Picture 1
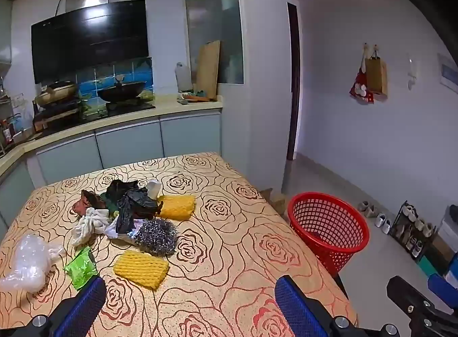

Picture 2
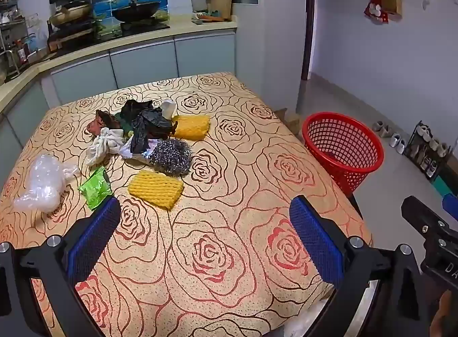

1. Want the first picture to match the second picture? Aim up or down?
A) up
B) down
B)
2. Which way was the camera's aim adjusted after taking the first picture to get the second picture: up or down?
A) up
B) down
B)
